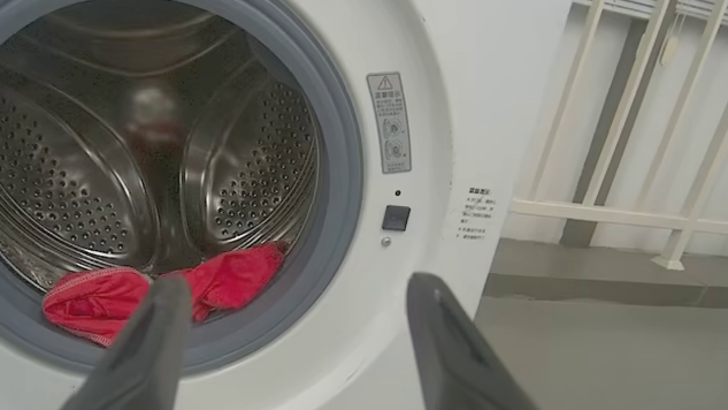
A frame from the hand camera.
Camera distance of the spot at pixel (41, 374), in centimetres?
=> It's roughly 41.6 cm from the lens.
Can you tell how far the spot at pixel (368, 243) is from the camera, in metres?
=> Roughly 0.472 m.
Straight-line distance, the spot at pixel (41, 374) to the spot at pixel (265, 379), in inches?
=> It's about 7.2 in.
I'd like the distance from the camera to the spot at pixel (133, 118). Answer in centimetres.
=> Looks like 69.1 cm.
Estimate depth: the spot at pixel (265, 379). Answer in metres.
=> Depth: 0.487 m.
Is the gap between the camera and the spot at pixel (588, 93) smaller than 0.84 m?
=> no
